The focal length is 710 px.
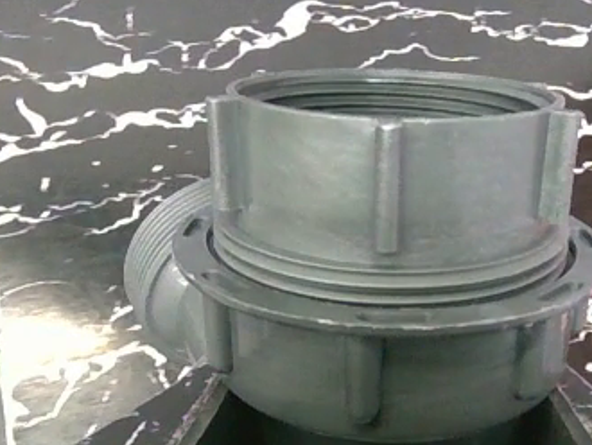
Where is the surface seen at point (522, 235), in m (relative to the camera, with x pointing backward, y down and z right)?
(-0.092, 0.002, 0.031)

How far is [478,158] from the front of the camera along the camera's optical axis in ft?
0.281

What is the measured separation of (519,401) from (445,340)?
0.020 meters

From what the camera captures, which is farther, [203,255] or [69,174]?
[69,174]

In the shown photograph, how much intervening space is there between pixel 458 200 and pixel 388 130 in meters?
0.013

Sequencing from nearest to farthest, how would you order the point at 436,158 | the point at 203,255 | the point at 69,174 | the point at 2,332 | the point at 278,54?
1. the point at 436,158
2. the point at 203,255
3. the point at 2,332
4. the point at 69,174
5. the point at 278,54

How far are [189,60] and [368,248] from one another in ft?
1.127

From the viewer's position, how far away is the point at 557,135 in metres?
0.093

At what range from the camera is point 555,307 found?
0.295 ft

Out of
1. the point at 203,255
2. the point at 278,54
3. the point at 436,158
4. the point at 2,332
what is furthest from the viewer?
the point at 278,54

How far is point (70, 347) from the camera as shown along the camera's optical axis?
0.340 metres

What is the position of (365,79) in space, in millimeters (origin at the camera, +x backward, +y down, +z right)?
(-128, -26, 13)

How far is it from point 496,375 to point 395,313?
18mm

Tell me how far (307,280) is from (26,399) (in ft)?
0.902

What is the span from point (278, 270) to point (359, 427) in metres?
0.025

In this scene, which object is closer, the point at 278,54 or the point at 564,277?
the point at 564,277

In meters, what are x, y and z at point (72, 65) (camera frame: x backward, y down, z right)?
(-0.402, -0.084, -0.118)

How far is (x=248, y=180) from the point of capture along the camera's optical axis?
0.322 feet

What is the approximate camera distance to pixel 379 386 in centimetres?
9.3

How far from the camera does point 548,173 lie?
0.093 metres

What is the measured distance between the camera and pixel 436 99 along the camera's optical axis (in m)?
0.127

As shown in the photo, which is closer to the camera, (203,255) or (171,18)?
(203,255)

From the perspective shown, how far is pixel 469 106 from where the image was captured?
0.123 m
